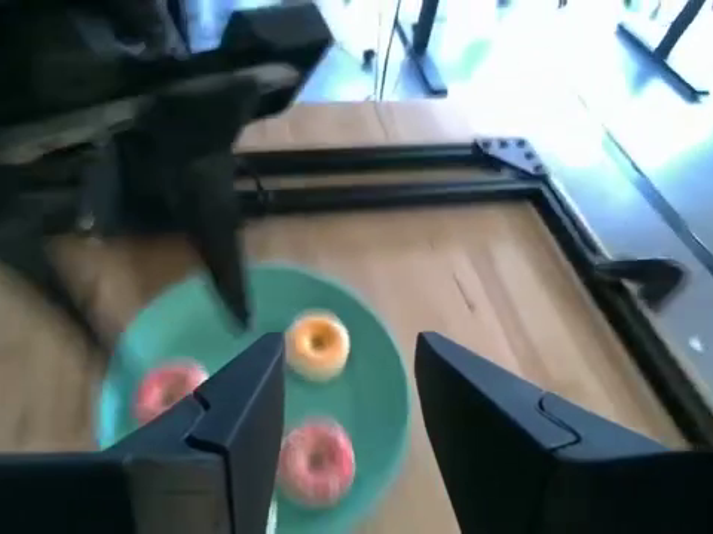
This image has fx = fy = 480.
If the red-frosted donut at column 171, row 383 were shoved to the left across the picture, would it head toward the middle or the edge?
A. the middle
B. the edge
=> B
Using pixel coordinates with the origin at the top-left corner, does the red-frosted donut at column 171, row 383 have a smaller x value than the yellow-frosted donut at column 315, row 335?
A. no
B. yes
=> B
